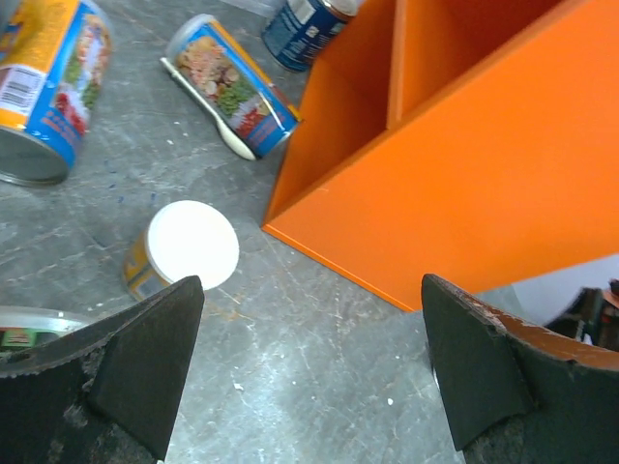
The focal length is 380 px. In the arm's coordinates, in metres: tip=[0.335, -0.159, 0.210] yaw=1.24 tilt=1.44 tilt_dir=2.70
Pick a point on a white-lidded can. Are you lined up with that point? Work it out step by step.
White-lidded can: at (190, 239)
Spot straight below the gripper: (150, 361)
Error right in the image ≈ -0.009 m (measured in the arm's xy plane; from this camera angle, the point appears right of the landing spot)
Error up in the image ≈ 0.070 m
Image right, in the arm's axes = (cos(yaw), sin(yaw)) = (cos(1.24), sin(1.24)) = (0.325, 0.946)
Image up, in the arm's axes = (-sin(yaw), cos(yaw)) = (-0.946, 0.325)
Move = error right × image right + error up × image up = -0.009 × (0.325, 0.946) + 0.070 × (-0.946, 0.325) = (-0.069, 0.014) m
Target = tip + move = (0.335, -0.159) + (-0.069, 0.014) = (0.266, -0.145) m
Distance to move = √((-0.069)² + 0.014²) = 0.070 m
Lined up (within 0.02 m)? 0.070 ≥ 0.02, so no
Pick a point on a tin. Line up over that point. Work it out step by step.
Tin: at (306, 24)
Spot straight below the gripper: (150, 361)
Error right in the image ≈ 0.085 m
Error up in the image ≈ 0.411 m
Image right, in the arm's axes = (cos(yaw), sin(yaw)) = (cos(1.24), sin(1.24)) = (0.325, 0.946)
Image up, in the arm's axes = (-sin(yaw), cos(yaw)) = (-0.946, 0.325)
Move = error right × image right + error up × image up = 0.085 × (0.325, 0.946) + 0.411 × (-0.946, 0.325) = (-0.361, 0.214) m
Target = tip + move = (0.335, -0.159) + (-0.361, 0.214) = (-0.026, 0.055) m
Distance to move = √((-0.361)² + 0.214²) = 0.420 m
Lined up to begin with (within 0.02 m)? 0.420 ≥ 0.02, so no
